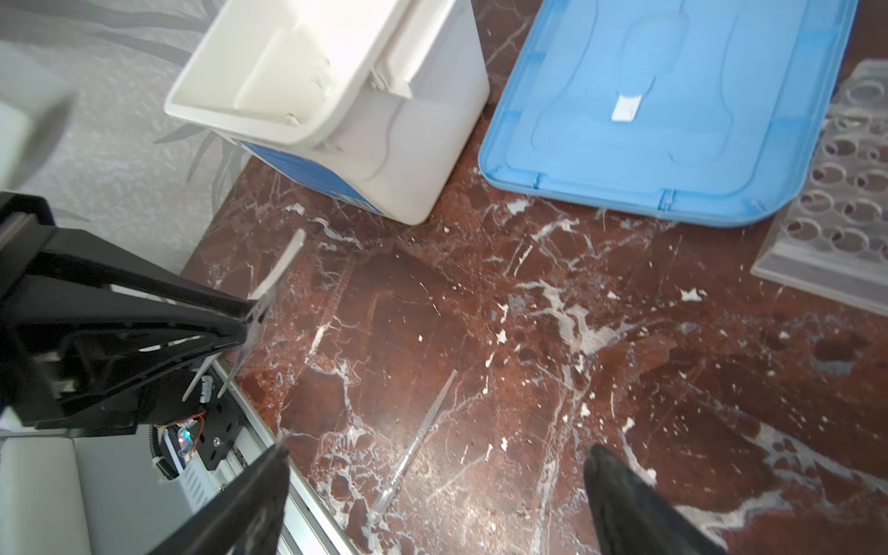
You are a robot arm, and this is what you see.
Is the blue lid at (x=719, y=74) higher or lower than the gripper's aim point in the wrist camera, and by what distance? Report lengths in meters.
0.114 metres up.
how far till the fingertips are even with the blue lid at (x=719, y=74)
Report lengths in meters.
About 0.244 metres.
How far apart sideways are the gripper tips and the blue lid at (x=719, y=74), and in what direction? Report lengths in meters.
0.245 metres right.
